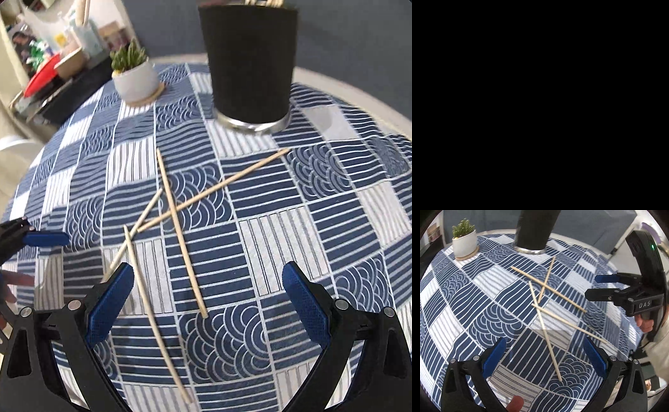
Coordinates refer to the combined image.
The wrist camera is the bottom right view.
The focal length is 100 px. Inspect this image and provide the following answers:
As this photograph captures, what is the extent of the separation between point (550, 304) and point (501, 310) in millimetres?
88

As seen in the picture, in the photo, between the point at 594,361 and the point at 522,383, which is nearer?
the point at 594,361

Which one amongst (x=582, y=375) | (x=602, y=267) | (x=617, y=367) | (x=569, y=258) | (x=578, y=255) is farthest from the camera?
(x=602, y=267)

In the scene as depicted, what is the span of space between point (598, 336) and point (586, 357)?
6.2cm

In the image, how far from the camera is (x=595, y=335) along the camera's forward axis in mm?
183

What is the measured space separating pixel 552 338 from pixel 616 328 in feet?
0.68

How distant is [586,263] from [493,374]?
0.45m

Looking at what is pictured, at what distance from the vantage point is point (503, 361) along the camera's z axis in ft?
0.37

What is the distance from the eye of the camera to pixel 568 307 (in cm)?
19.2

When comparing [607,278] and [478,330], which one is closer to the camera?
[478,330]

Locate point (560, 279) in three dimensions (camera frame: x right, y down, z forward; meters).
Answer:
(0.041, -0.079, 0.225)

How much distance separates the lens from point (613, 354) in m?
0.18

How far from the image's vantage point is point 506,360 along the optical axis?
0.379 feet

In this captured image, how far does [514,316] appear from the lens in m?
0.15

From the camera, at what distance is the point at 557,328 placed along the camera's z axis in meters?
0.16

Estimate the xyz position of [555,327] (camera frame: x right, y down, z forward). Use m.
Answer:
(0.020, 0.028, 0.163)

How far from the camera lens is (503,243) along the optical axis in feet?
0.77
